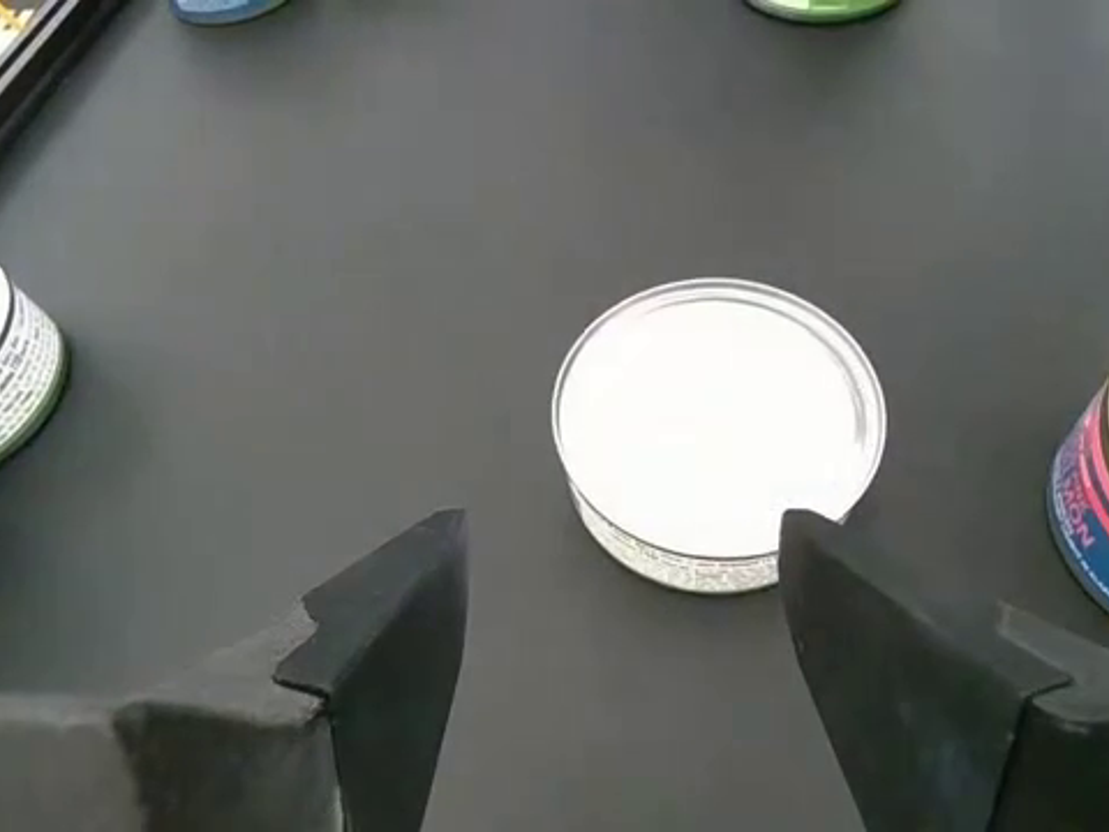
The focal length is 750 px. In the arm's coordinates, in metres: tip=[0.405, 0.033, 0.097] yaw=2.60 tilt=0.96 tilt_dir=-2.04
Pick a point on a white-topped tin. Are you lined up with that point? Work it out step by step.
White-topped tin: at (722, 433)
Where the gripper would land if lowered vertically: (636, 723)
Offset right in the image ≈ 0.026 m
Offset up in the image ≈ 0.061 m
Image right, in the arm's axes = (cos(yaw), sin(yaw)) = (cos(2.60), sin(2.60)) = (-0.857, 0.516)
Image up, in the arm's axes = (-sin(yaw), cos(yaw)) = (-0.516, -0.857)
Move = offset right × image right + offset up × image up = 0.026 × (-0.857, 0.516) + 0.061 × (-0.516, -0.857) = (-0.054, -0.039) m
Goal = tip + move = (0.405, 0.033) + (-0.054, -0.039) = (0.351, -0.006) m
Length of the move = √((-0.054)² + (-0.039)²) = 0.067 m
Lined up (within 0.02 m)? 0.067 ≥ 0.02, so no
